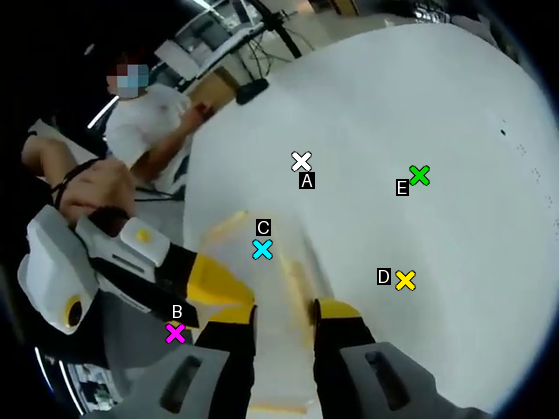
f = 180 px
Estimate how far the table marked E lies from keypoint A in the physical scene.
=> about 15.8 cm
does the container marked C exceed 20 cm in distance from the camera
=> yes
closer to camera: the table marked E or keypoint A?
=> the table marked E
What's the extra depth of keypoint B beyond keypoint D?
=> about 11.3 cm
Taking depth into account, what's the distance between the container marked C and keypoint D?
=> about 17.4 cm
